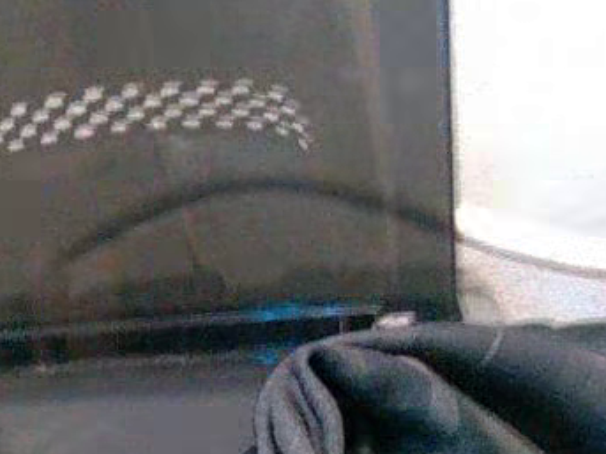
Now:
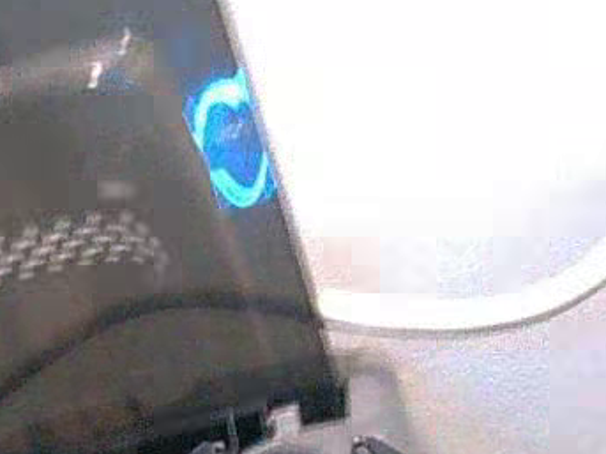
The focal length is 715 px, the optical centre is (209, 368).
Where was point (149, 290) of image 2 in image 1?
[284, 169]
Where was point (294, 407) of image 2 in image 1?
[408, 315]
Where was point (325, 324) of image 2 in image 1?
[460, 237]
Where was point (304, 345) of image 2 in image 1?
[428, 253]
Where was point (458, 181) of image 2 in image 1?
[587, 111]
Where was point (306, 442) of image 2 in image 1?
hidden
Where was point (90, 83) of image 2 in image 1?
out of view
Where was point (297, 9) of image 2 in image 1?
out of view
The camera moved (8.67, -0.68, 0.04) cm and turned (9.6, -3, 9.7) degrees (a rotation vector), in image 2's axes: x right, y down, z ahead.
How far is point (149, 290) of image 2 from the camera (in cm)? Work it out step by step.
Match in image 1: (284, 169)
Lens distortion: small
With the camera's turn undone = (284, 169) rotated by (-9.6, 3, -9.7) degrees = (295, 280)
Shift in x = 295 - 149 = 146 px
Pixels from centre = 295 - 209 = 86 px
Depth = (focal length * move right - pixels from centre * move ahead) / shift = (715 * 8.67 - 86 * 0.04) / 146 = (6199.05 - 3.44) / 146 = 6195.61 / 146 = 42.4 cm
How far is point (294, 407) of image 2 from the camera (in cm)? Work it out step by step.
Match in image 1: (408, 315)
Lens distortion: small
With the camera's turn undone = (408, 315) rotated by (-9.6, 3, -9.7) degrees = (447, 398)
Shift in x = 447 - 294 = 153 px
Pixels from centre = 447 - 209 = 238 px
Depth = (focal length * move right - pixels from centre * move ahead) / shift = (715 * 8.67 - 238 * 0.04) / 153 = (6199.05 - 9.52) / 153 = 6189.53 / 153 = 40.5 cm
